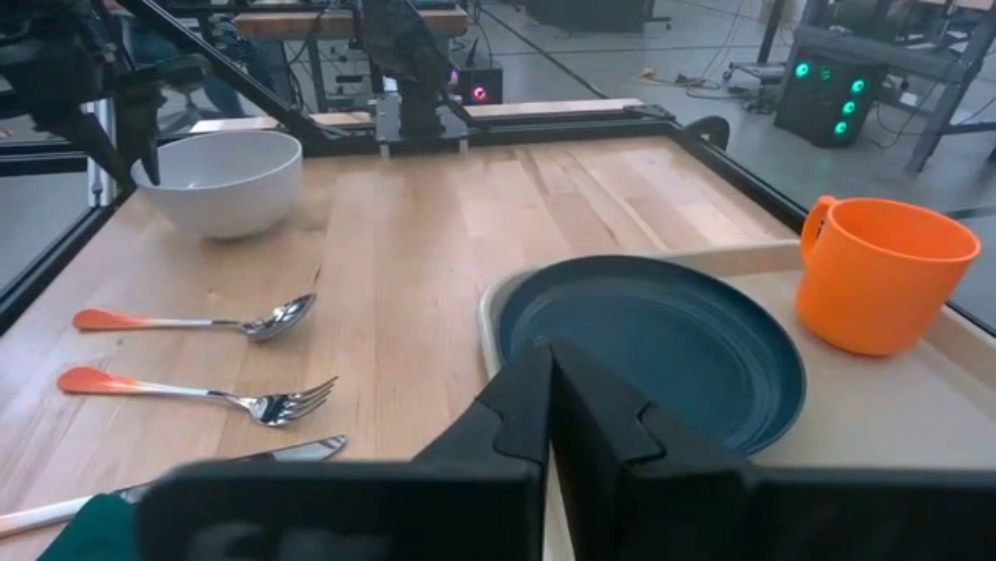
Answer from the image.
Question: To shove the dark teal plate at 662,351 toward the middle of the image, which side of it do you press on, right or left? Return JSON.
Answer: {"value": "right"}

Question: Which edge of the orange cup, right or left as the camera sees it, should a person grab to hold it at the end farthest from the gripper? Return JSON.
Answer: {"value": "right"}

